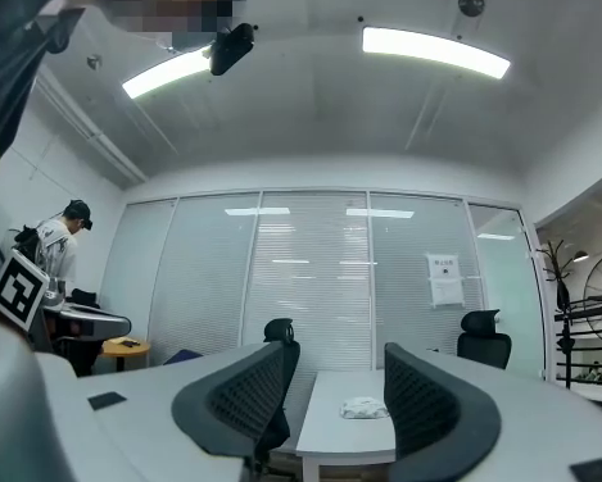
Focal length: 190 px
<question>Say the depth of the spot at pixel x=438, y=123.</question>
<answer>Approximately 204cm.</answer>
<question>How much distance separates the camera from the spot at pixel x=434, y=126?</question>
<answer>The depth is 205cm.</answer>
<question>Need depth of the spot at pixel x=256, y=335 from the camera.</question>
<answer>Its depth is about 150cm.</answer>
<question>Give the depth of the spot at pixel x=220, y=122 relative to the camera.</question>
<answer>About 256cm.</answer>
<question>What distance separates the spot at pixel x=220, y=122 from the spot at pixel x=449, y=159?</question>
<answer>Roughly 312cm in a straight line.</answer>
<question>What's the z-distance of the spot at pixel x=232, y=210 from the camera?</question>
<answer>Roughly 201cm.</answer>
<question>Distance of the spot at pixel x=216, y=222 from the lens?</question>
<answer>The camera is 199cm from the spot at pixel x=216, y=222.</answer>
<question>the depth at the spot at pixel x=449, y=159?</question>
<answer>Maybe 187cm.</answer>
